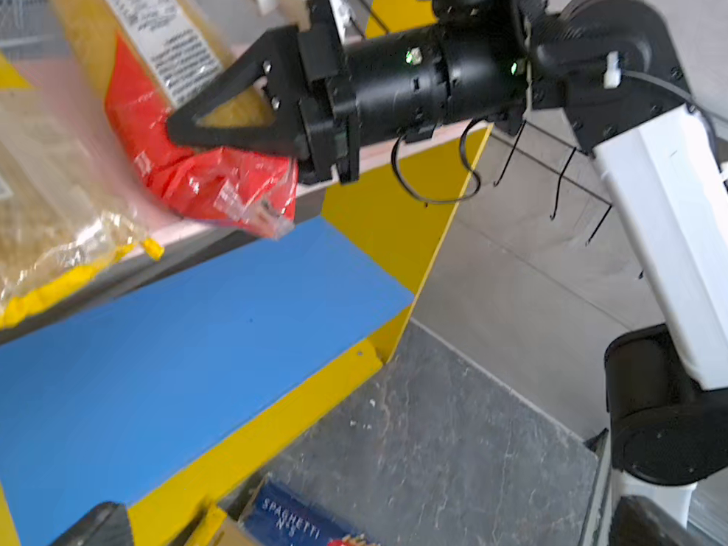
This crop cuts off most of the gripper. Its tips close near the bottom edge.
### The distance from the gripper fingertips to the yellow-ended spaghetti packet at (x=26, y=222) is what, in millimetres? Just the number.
186

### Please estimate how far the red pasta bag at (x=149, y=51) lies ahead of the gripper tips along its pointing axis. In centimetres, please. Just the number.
22.7

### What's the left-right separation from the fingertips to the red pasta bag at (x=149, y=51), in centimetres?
11.8 left

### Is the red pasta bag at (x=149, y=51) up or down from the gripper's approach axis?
up

